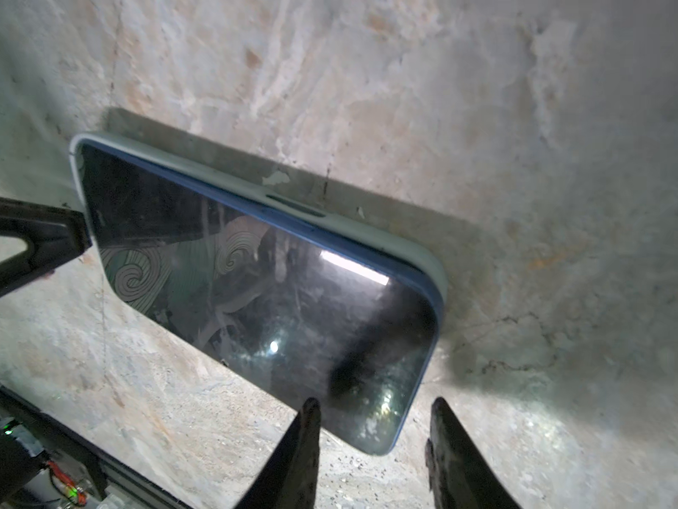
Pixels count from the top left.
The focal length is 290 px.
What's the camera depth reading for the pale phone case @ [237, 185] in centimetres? 9.9
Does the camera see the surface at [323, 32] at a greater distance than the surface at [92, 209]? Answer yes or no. no
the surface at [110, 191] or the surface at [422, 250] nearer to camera surface at [422, 250]
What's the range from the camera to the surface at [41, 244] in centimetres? 12.7
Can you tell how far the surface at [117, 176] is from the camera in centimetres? 11.5
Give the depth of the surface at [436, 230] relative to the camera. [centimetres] 8.1
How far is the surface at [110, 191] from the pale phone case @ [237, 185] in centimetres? 5.7
